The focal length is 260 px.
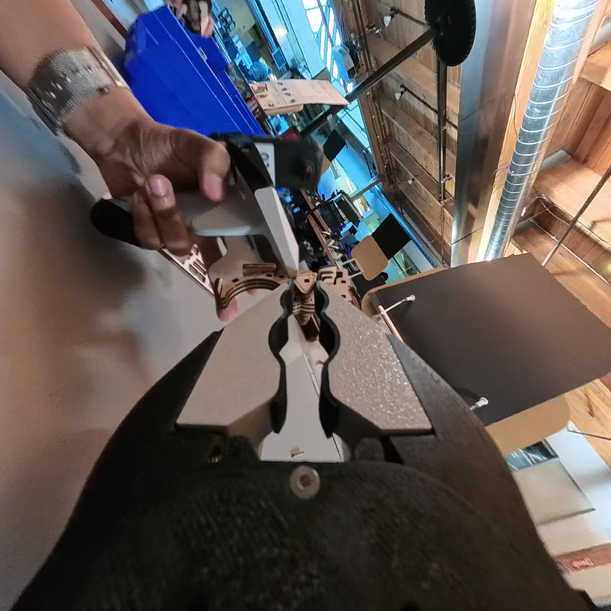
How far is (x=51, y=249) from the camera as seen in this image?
0.542ft

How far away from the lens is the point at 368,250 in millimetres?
2103

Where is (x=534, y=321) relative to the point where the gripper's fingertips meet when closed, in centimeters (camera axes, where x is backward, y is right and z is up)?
(-34.6, 44.6, -4.6)

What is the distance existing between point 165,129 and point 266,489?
0.234 metres

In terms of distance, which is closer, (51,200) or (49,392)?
(49,392)

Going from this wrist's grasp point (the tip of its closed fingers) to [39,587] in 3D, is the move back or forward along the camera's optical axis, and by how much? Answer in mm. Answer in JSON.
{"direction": "back", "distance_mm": 112}

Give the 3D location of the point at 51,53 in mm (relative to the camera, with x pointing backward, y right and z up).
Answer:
(-173, -172, 171)

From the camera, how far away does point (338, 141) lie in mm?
2564

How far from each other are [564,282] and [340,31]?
5769 mm

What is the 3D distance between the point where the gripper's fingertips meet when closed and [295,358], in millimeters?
284

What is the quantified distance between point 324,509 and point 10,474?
141 mm

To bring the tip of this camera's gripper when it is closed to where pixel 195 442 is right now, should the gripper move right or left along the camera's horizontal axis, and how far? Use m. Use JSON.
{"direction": "left", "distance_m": 0.026}

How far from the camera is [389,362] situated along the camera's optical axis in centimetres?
8.2

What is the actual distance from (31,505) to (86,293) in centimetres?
11.6

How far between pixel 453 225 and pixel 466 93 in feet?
7.181

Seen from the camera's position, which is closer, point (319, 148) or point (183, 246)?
point (183, 246)

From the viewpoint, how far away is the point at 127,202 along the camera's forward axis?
188 mm

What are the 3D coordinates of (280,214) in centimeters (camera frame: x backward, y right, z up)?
(-16.1, -1.6, 5.7)

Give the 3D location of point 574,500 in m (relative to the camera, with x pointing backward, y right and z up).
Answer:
(-4.392, 4.604, -3.339)

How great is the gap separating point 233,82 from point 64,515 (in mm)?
1258

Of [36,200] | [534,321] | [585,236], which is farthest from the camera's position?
[585,236]

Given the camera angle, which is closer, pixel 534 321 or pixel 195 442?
pixel 195 442

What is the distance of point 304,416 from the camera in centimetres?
34.0

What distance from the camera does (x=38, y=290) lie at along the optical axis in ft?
0.484

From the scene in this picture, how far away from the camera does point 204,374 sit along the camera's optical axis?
77 millimetres

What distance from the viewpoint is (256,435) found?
0.231 ft

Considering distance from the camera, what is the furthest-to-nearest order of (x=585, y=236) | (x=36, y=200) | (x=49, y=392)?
(x=585, y=236) → (x=36, y=200) → (x=49, y=392)
